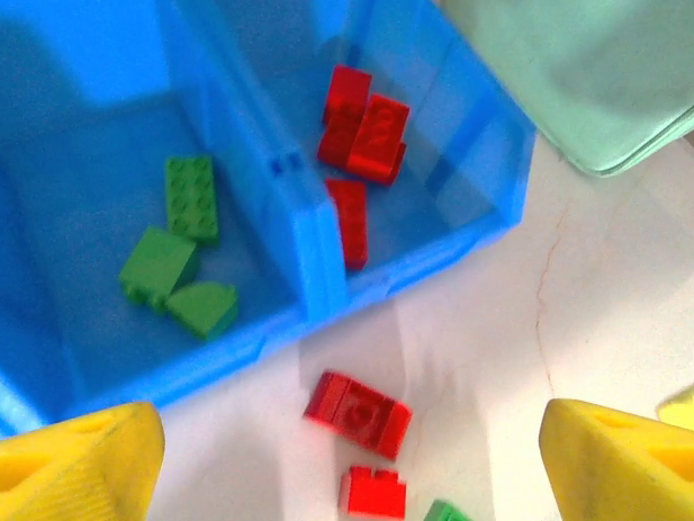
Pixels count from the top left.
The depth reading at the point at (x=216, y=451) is 25.9cm.
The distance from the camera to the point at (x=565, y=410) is 8.5cm.
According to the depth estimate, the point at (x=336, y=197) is 32.1cm from the camera.
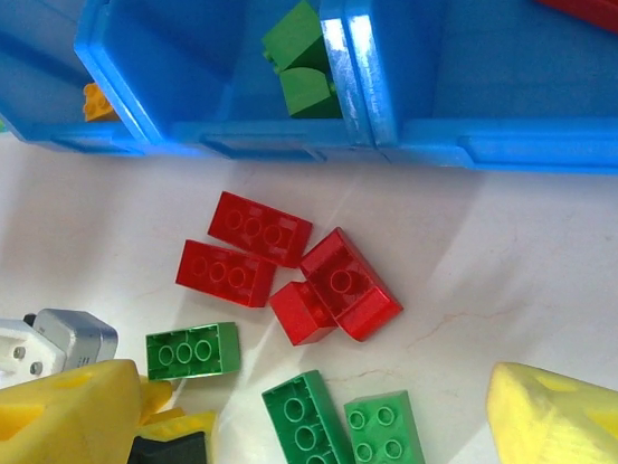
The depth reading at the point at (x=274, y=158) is 27.4cm.
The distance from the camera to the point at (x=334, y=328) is 26.2cm.
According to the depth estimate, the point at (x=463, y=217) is 24.6cm from the camera.
